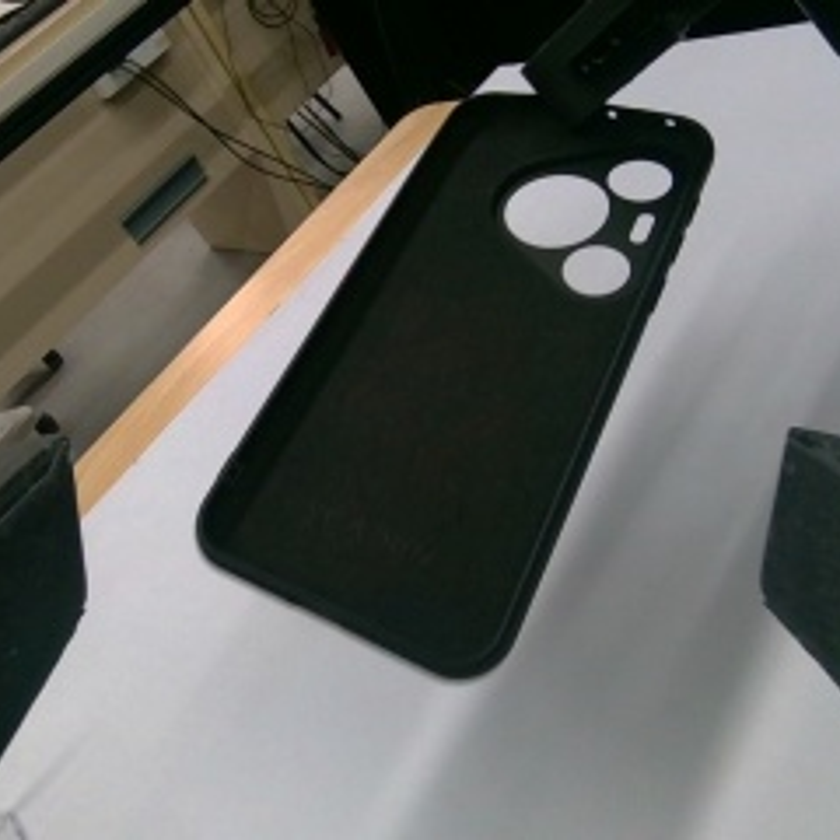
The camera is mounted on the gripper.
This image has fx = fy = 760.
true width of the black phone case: 7.8 centimeters
